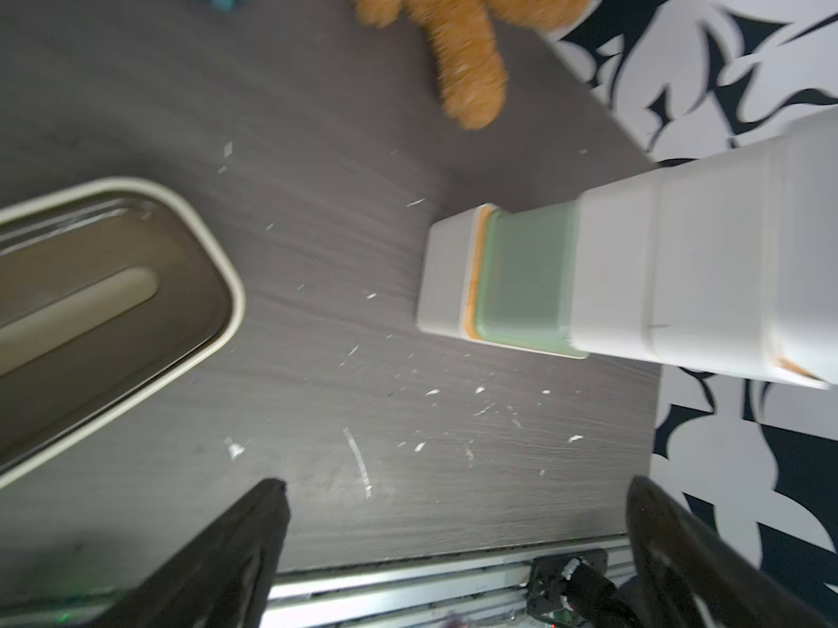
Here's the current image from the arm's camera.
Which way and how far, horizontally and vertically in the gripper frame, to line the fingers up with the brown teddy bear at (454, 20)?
right by 0.6 cm, up by 16.7 cm

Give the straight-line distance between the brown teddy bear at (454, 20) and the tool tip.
42.5 cm

